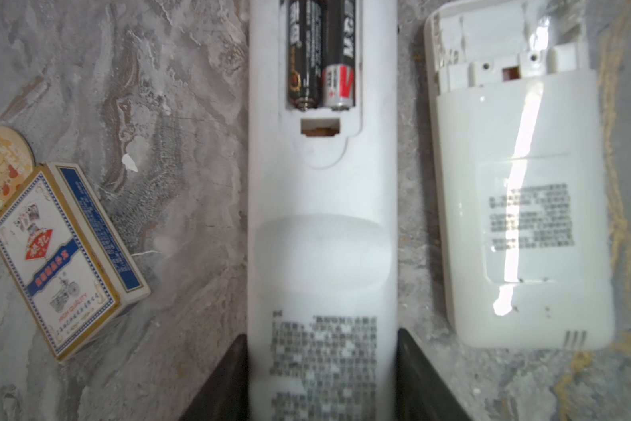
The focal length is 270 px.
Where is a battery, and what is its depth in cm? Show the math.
Position in the image: (305, 9)
Endpoints: (288, 29), (321, 30)
Size in pixels = sqrt((321 - 288)**2 + (30 - 29)**2) = 33 px
Actual size ~ 1.1 cm
Distance from the camera = focal length * actual size / size in pixels = 270 * 1.1 / 33 = 9.0 cm
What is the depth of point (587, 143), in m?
0.092
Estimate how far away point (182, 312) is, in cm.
15.0
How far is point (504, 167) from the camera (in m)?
0.098
